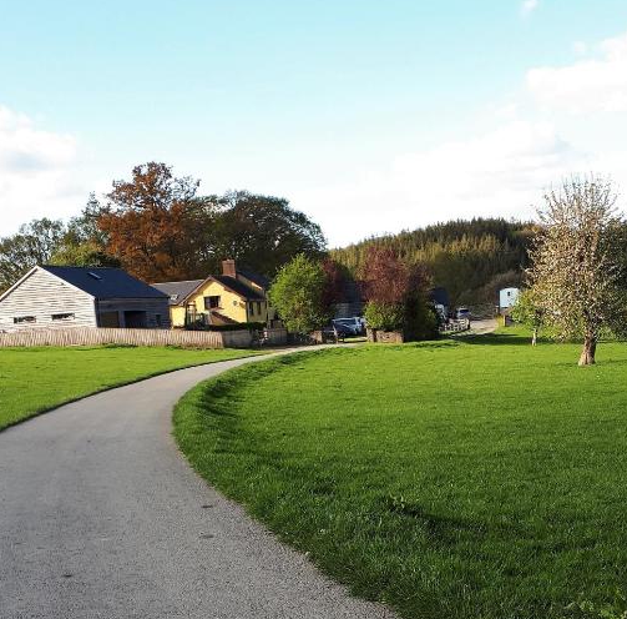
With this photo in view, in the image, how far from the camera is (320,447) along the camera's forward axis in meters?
12.5

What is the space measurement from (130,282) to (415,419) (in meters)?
48.8

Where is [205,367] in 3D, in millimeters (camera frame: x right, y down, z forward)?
(-5173, 2795, 32465)

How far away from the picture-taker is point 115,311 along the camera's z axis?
55.8 m

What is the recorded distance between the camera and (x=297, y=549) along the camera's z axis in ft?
23.1

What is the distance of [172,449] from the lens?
42.7 feet

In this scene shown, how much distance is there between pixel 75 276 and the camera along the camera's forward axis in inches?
2201

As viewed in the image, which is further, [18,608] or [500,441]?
[500,441]

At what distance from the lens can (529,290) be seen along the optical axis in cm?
3517

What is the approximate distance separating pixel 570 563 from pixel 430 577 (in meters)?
1.44

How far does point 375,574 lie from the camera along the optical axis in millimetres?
6077

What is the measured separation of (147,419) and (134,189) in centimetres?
6514

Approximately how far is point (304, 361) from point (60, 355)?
16.8 meters

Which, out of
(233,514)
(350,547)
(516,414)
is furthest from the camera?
(516,414)

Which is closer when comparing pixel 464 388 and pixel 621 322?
pixel 464 388

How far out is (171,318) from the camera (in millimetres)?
68426

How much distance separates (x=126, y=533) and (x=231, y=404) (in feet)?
39.7

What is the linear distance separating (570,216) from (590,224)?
997mm

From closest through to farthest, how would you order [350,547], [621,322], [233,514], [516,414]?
1. [350,547]
2. [233,514]
3. [516,414]
4. [621,322]

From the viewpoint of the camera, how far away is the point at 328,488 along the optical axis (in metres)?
9.36

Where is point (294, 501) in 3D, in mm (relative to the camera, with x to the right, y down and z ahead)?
(-232, 2427, 8528)

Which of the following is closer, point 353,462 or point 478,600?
point 478,600

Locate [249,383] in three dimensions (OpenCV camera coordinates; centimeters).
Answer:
(-244, 288, 2614)
